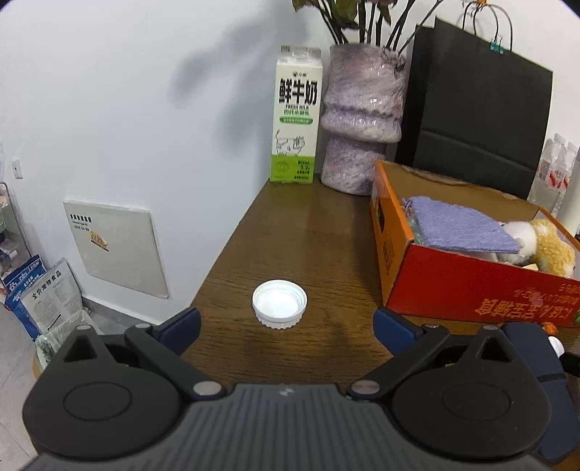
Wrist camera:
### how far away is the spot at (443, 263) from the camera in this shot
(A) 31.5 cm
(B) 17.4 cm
B

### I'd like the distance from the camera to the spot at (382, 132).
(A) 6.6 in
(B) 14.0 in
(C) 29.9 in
B

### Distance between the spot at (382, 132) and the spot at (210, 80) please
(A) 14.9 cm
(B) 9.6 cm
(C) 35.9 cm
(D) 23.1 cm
C

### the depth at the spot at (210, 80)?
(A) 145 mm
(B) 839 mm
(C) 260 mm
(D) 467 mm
D

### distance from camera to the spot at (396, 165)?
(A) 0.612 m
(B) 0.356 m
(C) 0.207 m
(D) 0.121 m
B

